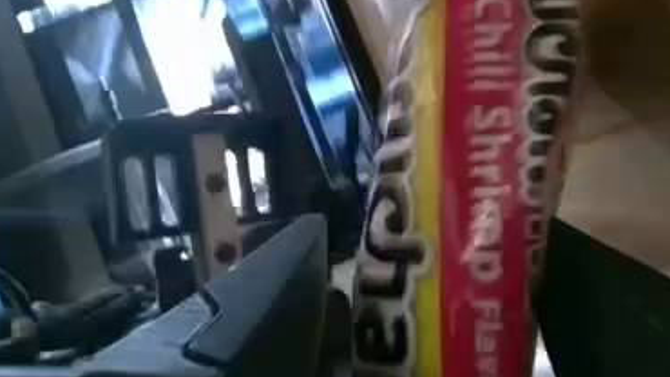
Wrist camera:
Need depth of the point at <491, 260> from the camera. No need to be exact.

~8 cm.

Please compare the point at <419, 162> and the point at <640, 82> and say which is nearer to the camera.

The point at <419, 162>.

Who's farther from the camera here, the point at <2, 82> or the point at <612, 261>?

The point at <2, 82>.

Need depth of the point at <562, 225> from the camera. No need to be exact.

~10 cm.

What's the depth of the point at <392, 290> in this frame? No need to be exact.

~9 cm.

